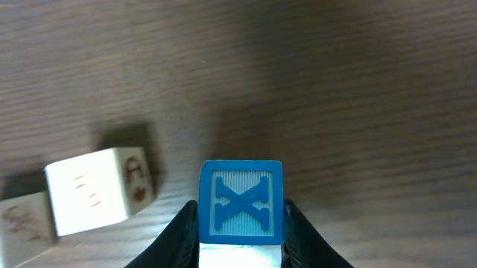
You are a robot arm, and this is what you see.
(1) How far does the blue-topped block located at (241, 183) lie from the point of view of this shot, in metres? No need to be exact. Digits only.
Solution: 0.09
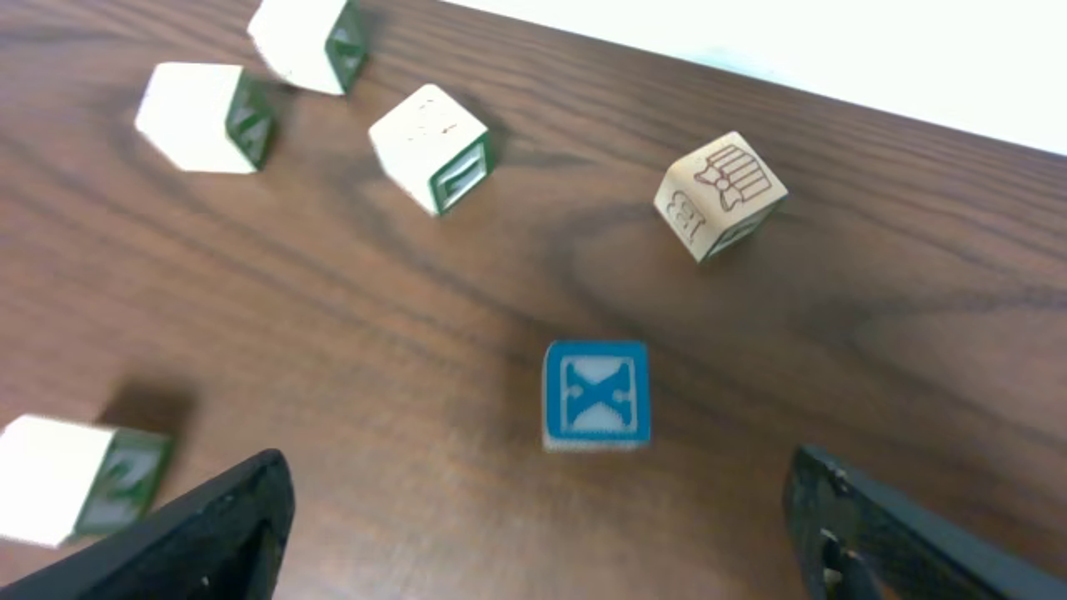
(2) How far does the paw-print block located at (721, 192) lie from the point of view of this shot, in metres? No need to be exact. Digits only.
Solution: 0.18
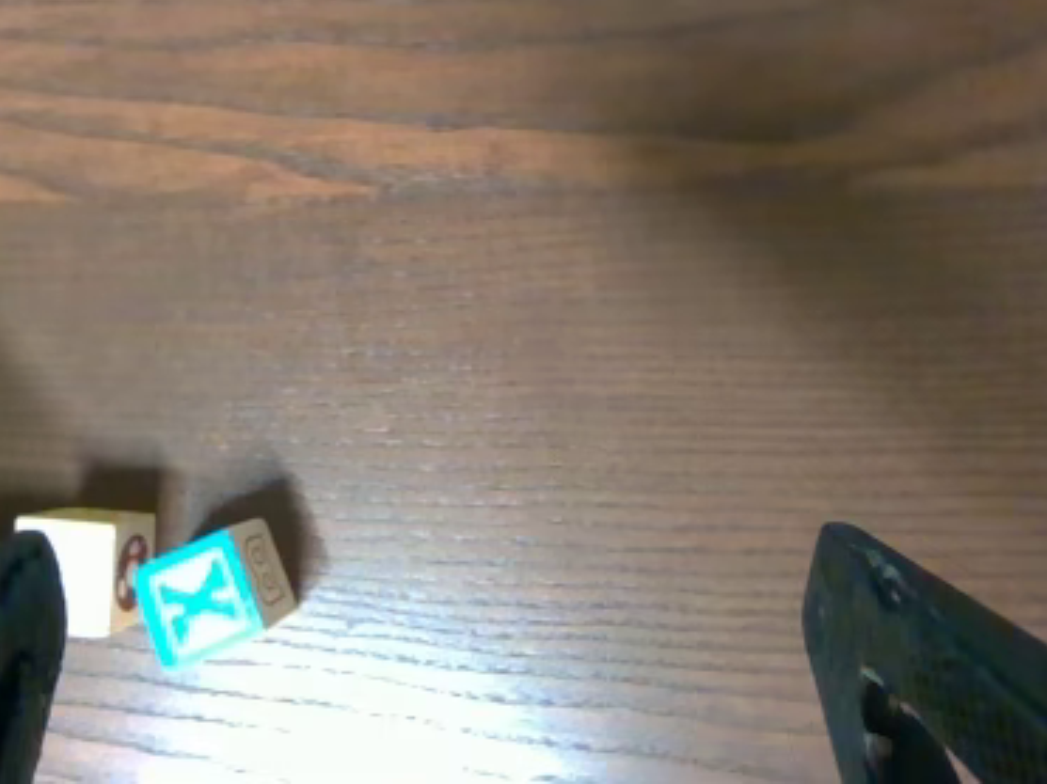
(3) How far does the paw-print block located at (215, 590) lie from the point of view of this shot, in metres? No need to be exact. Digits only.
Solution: 0.24
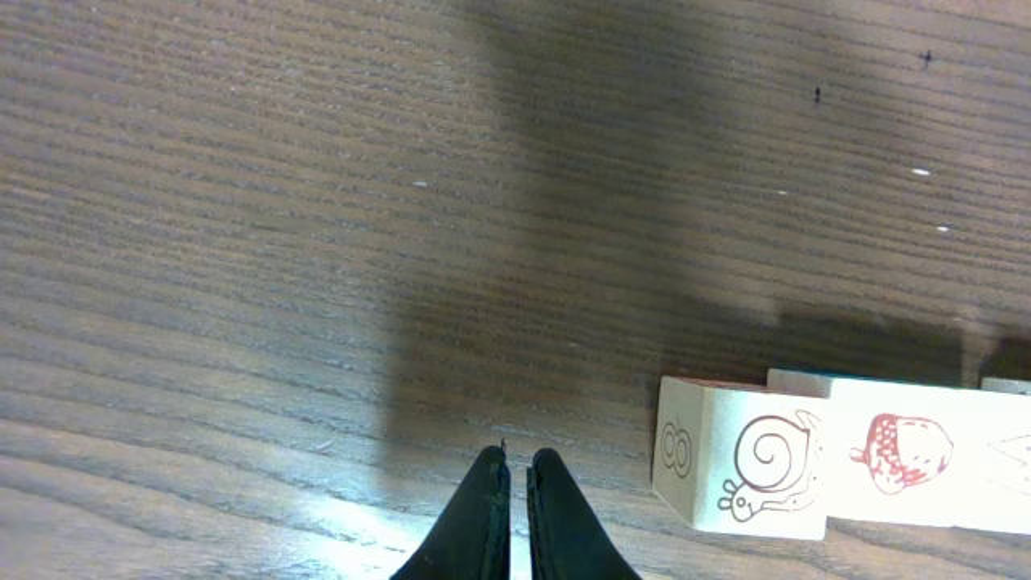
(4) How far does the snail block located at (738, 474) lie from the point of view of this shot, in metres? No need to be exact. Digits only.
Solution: 0.11
